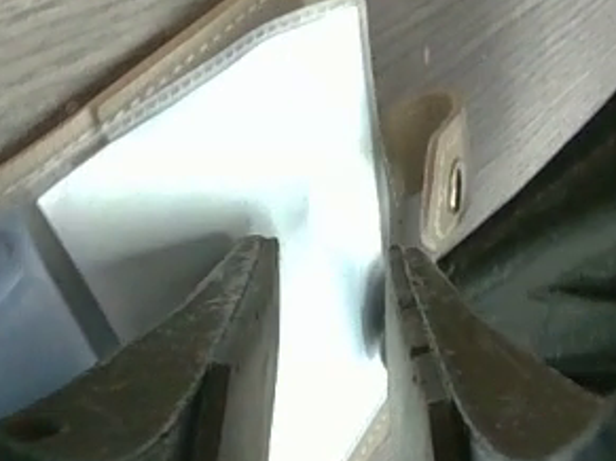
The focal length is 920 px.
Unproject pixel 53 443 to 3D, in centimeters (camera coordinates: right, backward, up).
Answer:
(-2.0, -7.5, -1.7)

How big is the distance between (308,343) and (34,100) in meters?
0.072

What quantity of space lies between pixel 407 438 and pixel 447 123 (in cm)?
10.0

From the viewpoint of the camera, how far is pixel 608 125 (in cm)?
16.2

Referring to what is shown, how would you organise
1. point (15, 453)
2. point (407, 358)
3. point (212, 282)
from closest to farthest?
point (15, 453) → point (407, 358) → point (212, 282)

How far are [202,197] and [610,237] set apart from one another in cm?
6.9

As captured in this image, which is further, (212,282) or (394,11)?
(394,11)

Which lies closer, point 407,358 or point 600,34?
point 407,358

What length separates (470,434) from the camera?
2.84 inches

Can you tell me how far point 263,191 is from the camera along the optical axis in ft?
0.506

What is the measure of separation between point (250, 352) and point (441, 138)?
0.089 m

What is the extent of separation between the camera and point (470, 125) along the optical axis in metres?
0.216

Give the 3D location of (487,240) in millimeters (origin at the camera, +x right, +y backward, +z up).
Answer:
(34, -171, -2)

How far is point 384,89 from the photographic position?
0.184 m

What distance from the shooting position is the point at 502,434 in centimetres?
7.1

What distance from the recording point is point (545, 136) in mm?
251

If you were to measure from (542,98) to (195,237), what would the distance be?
0.443 feet

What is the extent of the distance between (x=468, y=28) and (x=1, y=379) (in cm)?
13.3

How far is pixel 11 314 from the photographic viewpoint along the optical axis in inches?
4.67

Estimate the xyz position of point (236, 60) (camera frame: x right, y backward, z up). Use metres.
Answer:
(-0.011, -0.146, 0.028)

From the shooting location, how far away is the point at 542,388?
85mm

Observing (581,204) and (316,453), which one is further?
(316,453)

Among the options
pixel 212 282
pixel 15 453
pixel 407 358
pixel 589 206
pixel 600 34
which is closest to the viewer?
pixel 15 453
